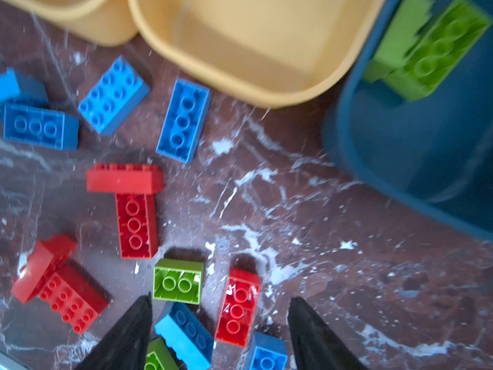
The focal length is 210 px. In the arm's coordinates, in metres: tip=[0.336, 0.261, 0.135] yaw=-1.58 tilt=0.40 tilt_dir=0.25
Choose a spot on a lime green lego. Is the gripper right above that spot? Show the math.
Lime green lego: at (462, 22)
Spot straight below the gripper: (228, 227)
Error right in the image ≈ 0.181 m
Error up in the image ≈ 0.163 m
Image right, in the arm's axes = (cos(yaw), sin(yaw)) = (cos(-1.58), sin(-1.58)) = (-0.009, -1.000)
Image up, in the arm's axes = (-sin(yaw), cos(yaw)) = (1.000, -0.009)
Move = error right × image right + error up × image up = 0.181 × (-0.009, -1.000) + 0.163 × (1.000, -0.009) = (0.161, -0.182) m
Goal = tip + move = (0.336, 0.261) + (0.161, -0.182) = (0.497, 0.079) m
Distance to move = √(0.161² + (-0.182)²) = 0.243 m
Lined up (within 0.02 m)? 0.243 ≥ 0.02, so no
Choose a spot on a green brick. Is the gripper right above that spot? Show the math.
Green brick: at (177, 275)
Spot straight below the gripper: (228, 227)
Error right in the image ≈ -0.051 m
Error up in the image ≈ -0.044 m
Image right, in the arm's axes = (cos(yaw), sin(yaw)) = (cos(-1.58), sin(-1.58)) = (-0.009, -1.000)
Image up, in the arm's axes = (-sin(yaw), cos(yaw)) = (1.000, -0.009)
Move = error right × image right + error up × image up = -0.051 × (-0.009, -1.000) + (-0.044) × (1.000, -0.009) = (-0.044, 0.051) m
Goal = tip + move = (0.336, 0.261) + (-0.044, 0.051) = (0.292, 0.312) m
Distance to move = √((-0.044)² + 0.051²) = 0.067 m
Lined up (within 0.02 m)? 0.067 ≥ 0.02, so no
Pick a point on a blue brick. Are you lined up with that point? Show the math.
Blue brick: at (191, 96)
Spot straight below the gripper: (228, 227)
Error right in the image ≈ -0.032 m
Error up in the image ≈ 0.118 m
Image right, in the arm's axes = (cos(yaw), sin(yaw)) = (cos(-1.58), sin(-1.58)) = (-0.009, -1.000)
Image up, in the arm's axes = (-sin(yaw), cos(yaw)) = (1.000, -0.009)
Move = error right × image right + error up × image up = -0.032 × (-0.009, -1.000) + 0.118 × (1.000, -0.009) = (0.118, 0.031) m
Goal = tip + move = (0.336, 0.261) + (0.118, 0.031) = (0.454, 0.292) m
Distance to move = √(0.118² + 0.031²) = 0.122 m
Lined up (within 0.02 m)? 0.122 ≥ 0.02, so no
